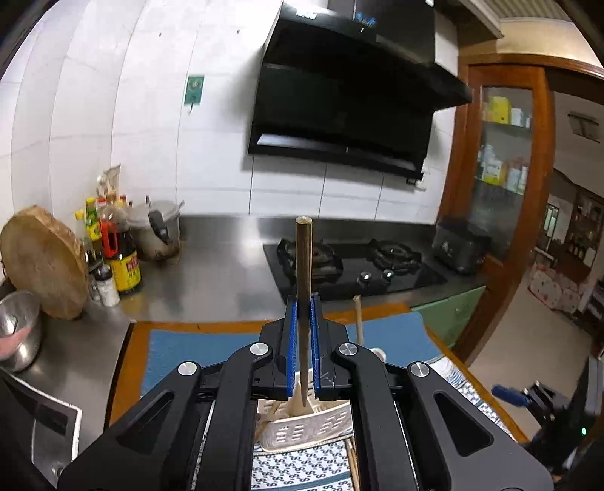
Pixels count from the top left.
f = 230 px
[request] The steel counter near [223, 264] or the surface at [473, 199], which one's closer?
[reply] The steel counter near [223, 264].
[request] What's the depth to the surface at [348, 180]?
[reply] 1080 mm.
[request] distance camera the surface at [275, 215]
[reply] 1024 mm.
